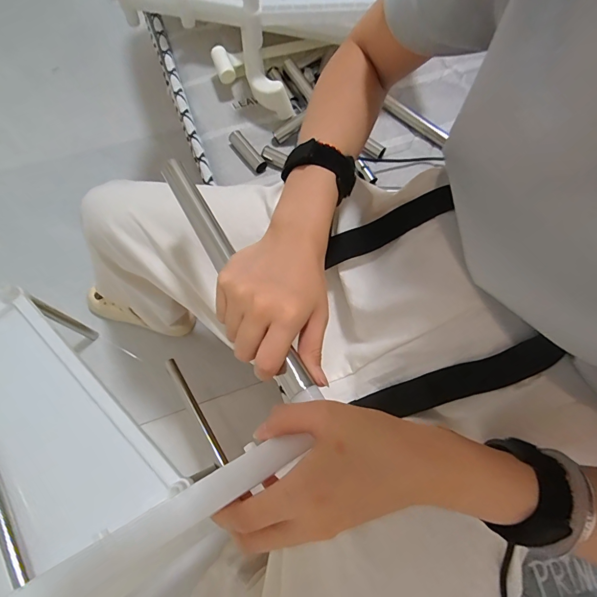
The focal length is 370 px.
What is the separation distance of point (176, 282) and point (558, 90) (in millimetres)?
396

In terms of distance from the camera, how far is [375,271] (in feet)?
1.204

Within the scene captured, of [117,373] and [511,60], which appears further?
[117,373]

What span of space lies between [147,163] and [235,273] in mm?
1072

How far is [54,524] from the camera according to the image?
533 millimetres

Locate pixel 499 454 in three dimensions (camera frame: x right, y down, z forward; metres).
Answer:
(0.124, 0.096, 0.228)

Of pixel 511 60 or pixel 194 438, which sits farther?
pixel 194 438

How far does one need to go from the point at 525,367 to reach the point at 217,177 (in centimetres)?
47.7

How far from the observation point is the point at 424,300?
328 mm

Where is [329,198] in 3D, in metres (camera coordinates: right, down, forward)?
(0.025, -0.081, 0.300)

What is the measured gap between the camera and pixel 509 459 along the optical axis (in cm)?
22.7

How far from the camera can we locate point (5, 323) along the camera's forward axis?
593 millimetres

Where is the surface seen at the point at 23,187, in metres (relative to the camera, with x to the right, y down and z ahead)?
(-0.769, -0.310, 1.037)

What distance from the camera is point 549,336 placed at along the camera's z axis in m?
0.242

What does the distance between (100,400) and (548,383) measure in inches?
25.18

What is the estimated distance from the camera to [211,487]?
208mm

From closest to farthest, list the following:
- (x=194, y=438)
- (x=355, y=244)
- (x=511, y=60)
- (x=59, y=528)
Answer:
(x=511, y=60)
(x=355, y=244)
(x=59, y=528)
(x=194, y=438)

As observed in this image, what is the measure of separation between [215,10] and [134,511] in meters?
0.788

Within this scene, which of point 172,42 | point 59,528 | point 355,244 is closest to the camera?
point 355,244

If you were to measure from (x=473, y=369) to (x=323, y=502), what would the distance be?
18.3 cm

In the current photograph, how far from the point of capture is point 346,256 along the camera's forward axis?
376mm

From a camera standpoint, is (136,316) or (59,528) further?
(136,316)

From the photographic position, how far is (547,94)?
18.9 centimetres
